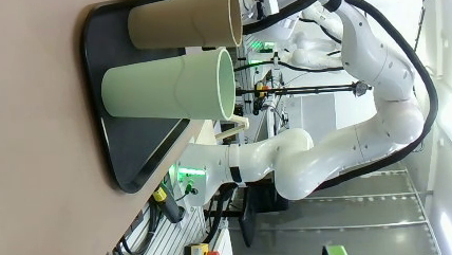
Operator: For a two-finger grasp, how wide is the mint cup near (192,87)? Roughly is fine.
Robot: About 7 centimetres across.
